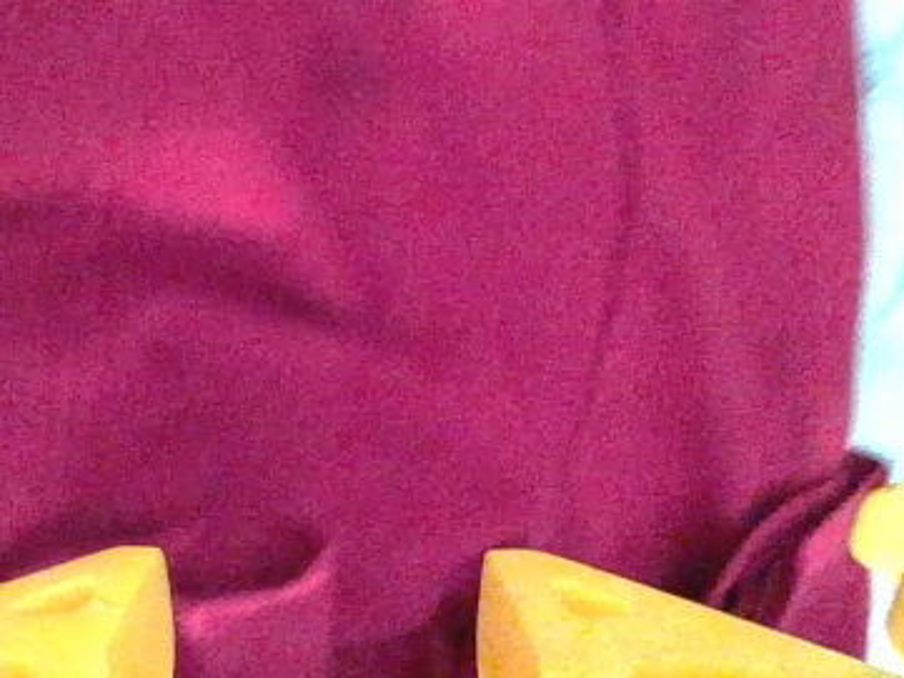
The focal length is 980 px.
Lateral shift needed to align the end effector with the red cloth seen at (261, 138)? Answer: My estimate is 9mm to the left.
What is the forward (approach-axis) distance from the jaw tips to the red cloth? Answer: I'd say 57mm.
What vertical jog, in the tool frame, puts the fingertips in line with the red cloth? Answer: Approximately 26mm up.
